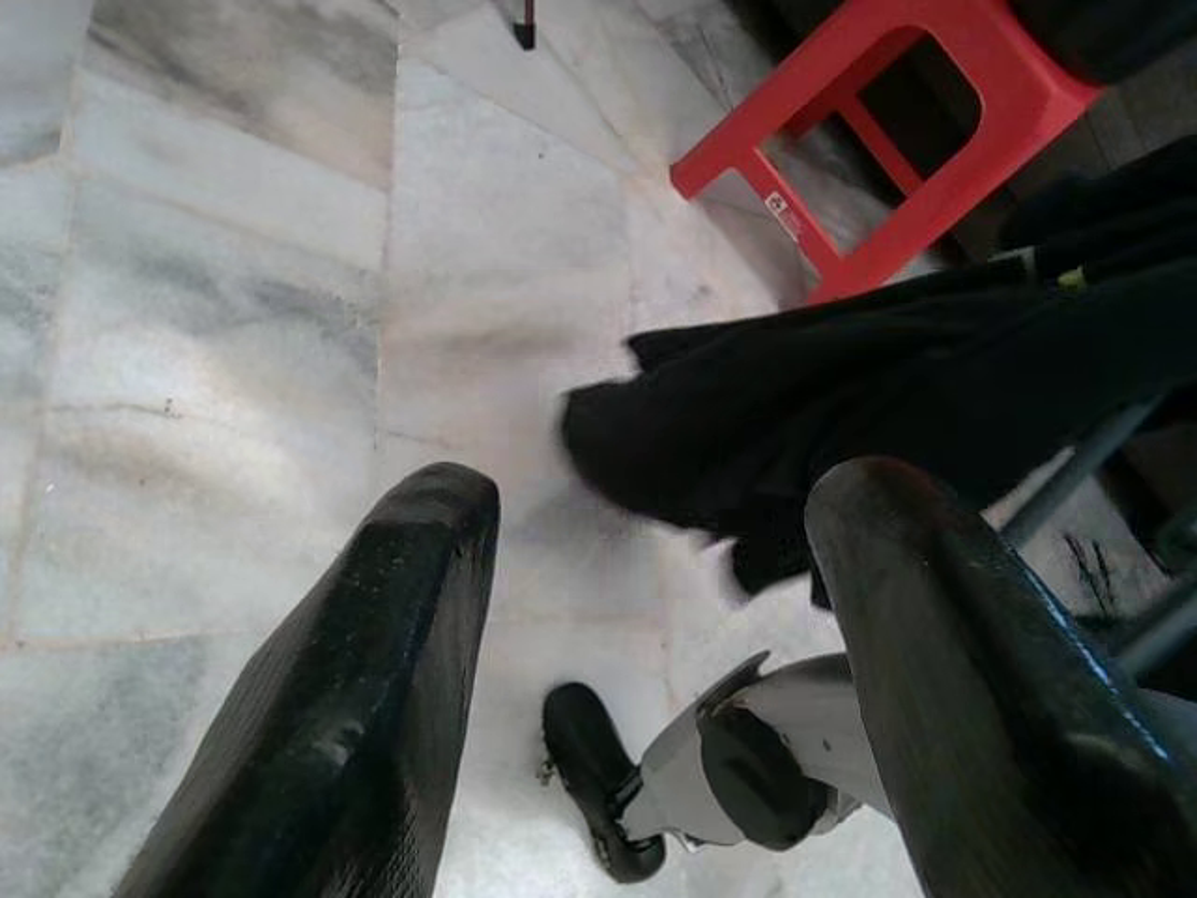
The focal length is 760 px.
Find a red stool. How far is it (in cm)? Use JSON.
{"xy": [1033, 98], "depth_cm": 84.4}
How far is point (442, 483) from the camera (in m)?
0.087
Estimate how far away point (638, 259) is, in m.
1.052
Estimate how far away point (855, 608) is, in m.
0.090
